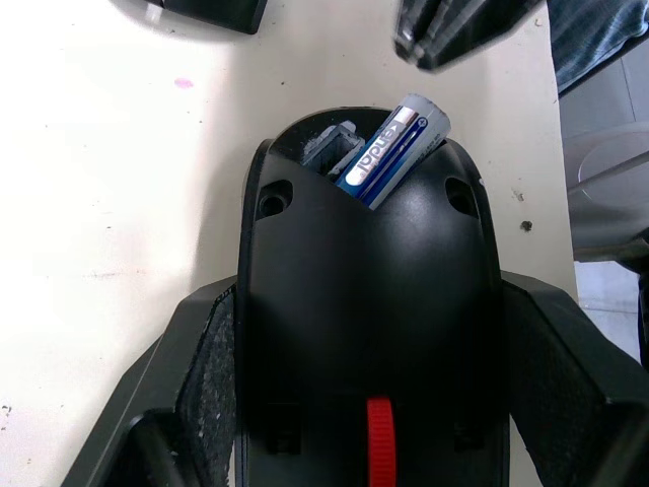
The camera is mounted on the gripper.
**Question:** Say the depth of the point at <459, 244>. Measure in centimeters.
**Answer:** 8.5

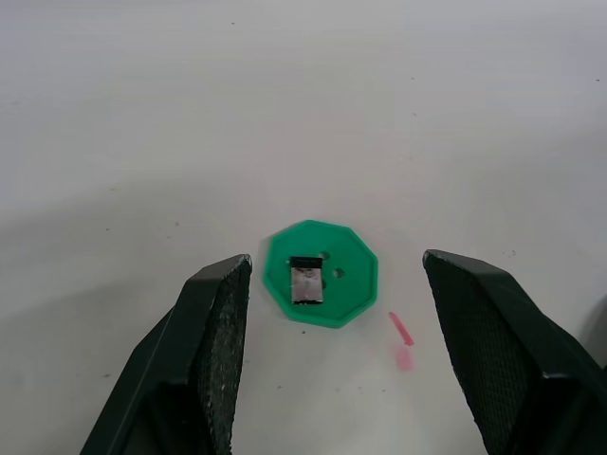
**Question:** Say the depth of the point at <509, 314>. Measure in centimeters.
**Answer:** 6.4

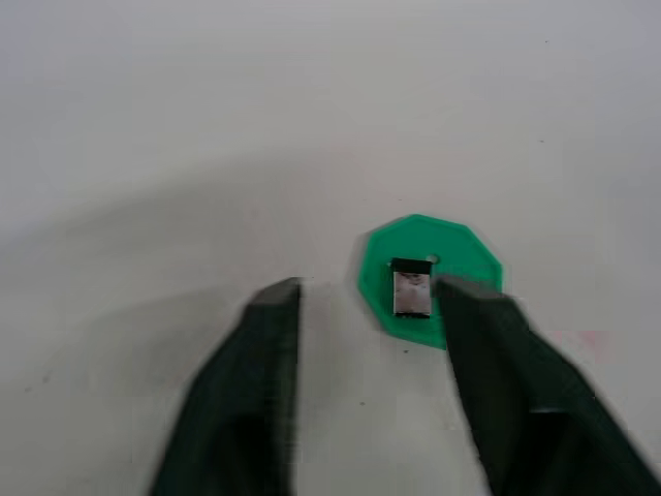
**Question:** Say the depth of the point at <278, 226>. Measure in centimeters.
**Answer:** 13.9

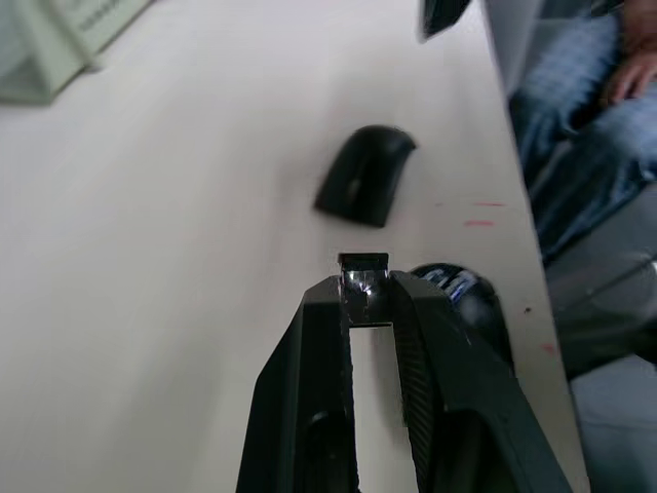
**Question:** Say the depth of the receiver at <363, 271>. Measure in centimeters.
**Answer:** 10.1

